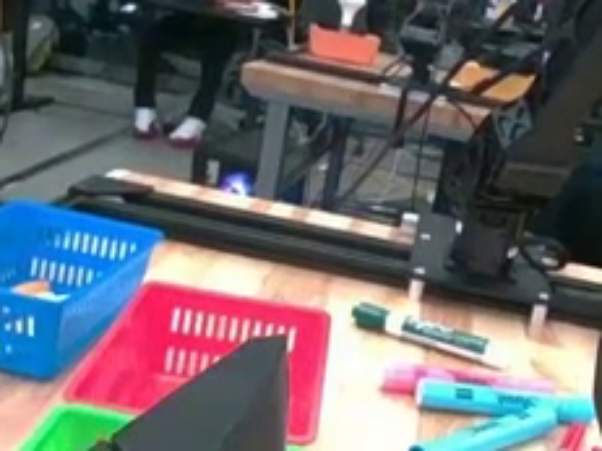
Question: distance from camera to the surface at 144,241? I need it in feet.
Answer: About 2.0 feet.

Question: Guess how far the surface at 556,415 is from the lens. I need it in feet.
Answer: About 1.7 feet.

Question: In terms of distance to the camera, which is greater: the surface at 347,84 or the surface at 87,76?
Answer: The surface at 87,76.

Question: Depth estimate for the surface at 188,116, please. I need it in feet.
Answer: About 12.7 feet.

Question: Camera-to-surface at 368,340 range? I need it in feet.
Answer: About 2.1 feet.

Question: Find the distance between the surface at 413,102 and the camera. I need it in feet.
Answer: About 6.3 feet.

